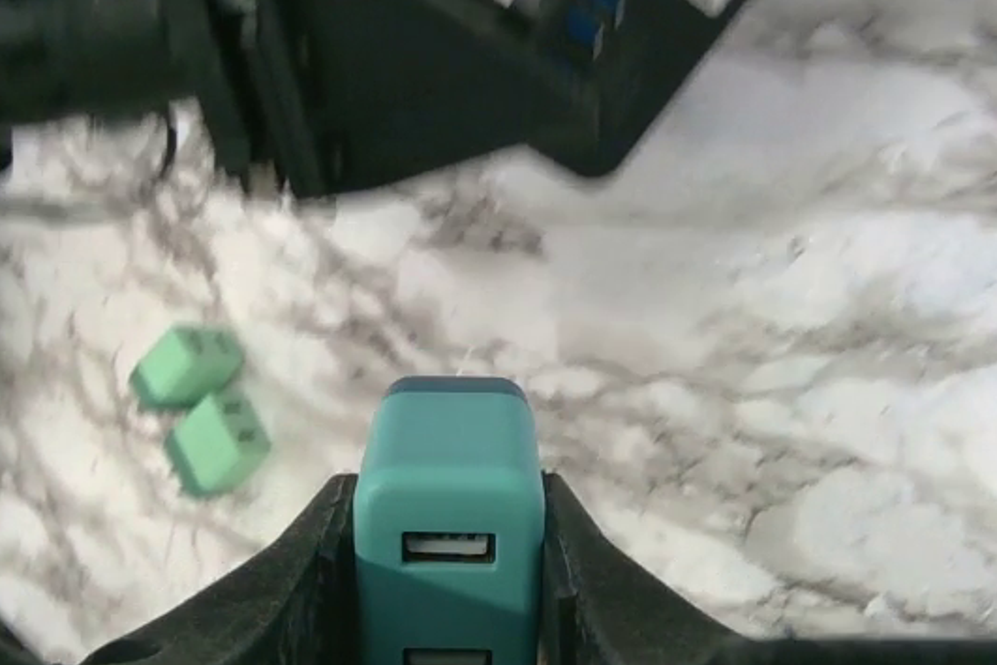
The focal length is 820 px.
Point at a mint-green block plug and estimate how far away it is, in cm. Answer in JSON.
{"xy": [188, 367], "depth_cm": 41.7}
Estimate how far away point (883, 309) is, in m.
0.291
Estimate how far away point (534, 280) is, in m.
0.360
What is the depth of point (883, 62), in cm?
29.1
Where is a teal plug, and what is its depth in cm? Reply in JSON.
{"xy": [447, 504], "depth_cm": 10.7}
